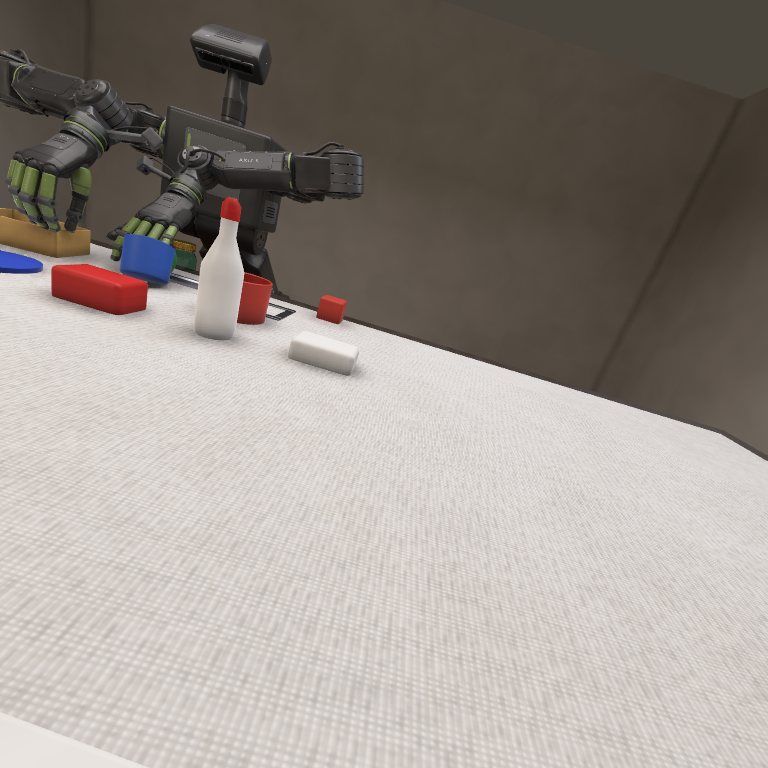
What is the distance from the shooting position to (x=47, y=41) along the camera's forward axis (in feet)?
8.451

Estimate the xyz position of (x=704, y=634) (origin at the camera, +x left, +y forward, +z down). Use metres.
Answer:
(-0.214, 0.254, 0.167)

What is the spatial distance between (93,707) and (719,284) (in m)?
3.273

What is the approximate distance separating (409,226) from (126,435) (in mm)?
3156

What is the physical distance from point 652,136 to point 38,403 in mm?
3829

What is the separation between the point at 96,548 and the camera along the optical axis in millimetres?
188

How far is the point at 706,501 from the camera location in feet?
1.542

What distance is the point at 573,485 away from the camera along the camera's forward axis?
405 millimetres

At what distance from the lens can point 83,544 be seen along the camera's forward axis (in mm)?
188

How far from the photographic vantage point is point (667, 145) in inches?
110.51

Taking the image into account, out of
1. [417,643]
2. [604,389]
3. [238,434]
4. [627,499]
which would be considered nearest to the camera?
[417,643]

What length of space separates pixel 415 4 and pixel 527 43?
2.714 feet

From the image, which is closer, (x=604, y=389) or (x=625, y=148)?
(x=625, y=148)

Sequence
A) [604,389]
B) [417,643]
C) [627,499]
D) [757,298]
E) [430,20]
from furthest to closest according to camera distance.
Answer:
[604,389] → [430,20] → [757,298] → [627,499] → [417,643]

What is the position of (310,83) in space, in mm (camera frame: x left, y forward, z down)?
(549, 2838, -2243)

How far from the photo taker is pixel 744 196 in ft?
7.943

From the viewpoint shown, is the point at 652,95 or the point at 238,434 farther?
the point at 652,95

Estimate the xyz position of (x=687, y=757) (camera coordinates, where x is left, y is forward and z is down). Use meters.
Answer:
(-0.141, 0.176, 0.173)

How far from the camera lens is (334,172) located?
771 mm

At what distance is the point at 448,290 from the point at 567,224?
3.434 ft

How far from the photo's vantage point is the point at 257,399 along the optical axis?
0.381 metres

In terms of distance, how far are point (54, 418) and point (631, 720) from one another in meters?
0.388

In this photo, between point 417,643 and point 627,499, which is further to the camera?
point 627,499
